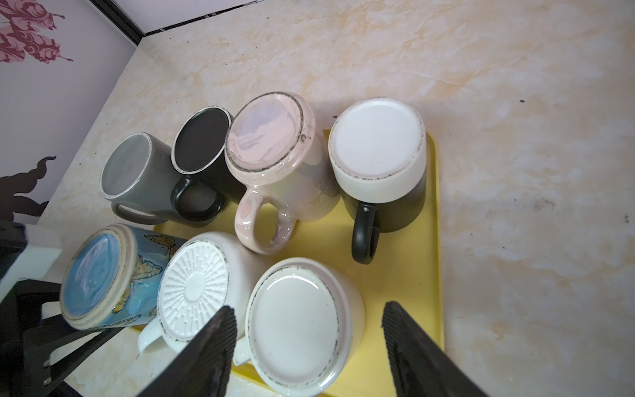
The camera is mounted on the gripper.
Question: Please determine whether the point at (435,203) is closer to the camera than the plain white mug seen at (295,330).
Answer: No

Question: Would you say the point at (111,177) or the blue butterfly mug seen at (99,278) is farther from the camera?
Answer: The point at (111,177)

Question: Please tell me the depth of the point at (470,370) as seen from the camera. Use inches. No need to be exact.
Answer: 7 inches

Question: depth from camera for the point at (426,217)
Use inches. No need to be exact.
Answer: 9 inches

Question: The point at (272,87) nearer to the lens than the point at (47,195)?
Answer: Yes

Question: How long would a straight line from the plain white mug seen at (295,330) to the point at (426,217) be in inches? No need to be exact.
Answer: 6 inches

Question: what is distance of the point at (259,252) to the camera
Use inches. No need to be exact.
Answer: 8 inches

